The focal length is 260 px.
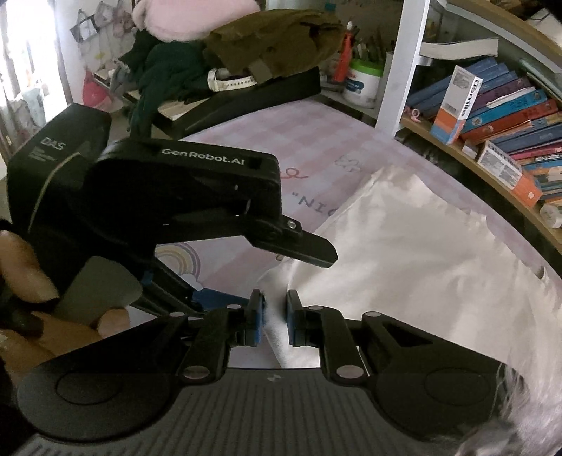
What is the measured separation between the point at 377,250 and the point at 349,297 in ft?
0.226

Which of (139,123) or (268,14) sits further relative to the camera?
(139,123)

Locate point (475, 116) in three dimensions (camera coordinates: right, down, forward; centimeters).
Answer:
(38.2, -22.2, 34.5)

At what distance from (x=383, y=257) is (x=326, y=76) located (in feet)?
1.542

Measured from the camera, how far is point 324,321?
0.085 meters

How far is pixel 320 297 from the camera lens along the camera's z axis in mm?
227

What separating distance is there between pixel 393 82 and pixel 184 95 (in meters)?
0.395

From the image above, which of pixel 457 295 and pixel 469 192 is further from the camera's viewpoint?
pixel 469 192

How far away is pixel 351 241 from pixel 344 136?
23.5 centimetres

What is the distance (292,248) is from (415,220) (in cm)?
23.4

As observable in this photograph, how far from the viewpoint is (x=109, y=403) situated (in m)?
0.039

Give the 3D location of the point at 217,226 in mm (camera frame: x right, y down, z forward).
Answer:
(-27, -4, 127)

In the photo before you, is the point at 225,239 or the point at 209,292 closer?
the point at 209,292

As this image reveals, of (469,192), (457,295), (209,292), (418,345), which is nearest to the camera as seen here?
(418,345)

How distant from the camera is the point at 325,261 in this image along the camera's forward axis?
0.143 meters

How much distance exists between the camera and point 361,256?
0.259m

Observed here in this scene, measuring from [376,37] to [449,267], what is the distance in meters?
0.602

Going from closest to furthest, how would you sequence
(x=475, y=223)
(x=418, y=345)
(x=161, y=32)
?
(x=418, y=345), (x=475, y=223), (x=161, y=32)

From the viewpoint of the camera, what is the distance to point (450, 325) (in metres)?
0.209

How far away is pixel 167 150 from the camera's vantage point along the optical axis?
0.096 metres

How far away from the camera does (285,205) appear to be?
0.299m

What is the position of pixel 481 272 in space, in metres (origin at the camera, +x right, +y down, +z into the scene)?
(0.264, 0.048, 0.252)

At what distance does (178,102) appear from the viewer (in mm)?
449
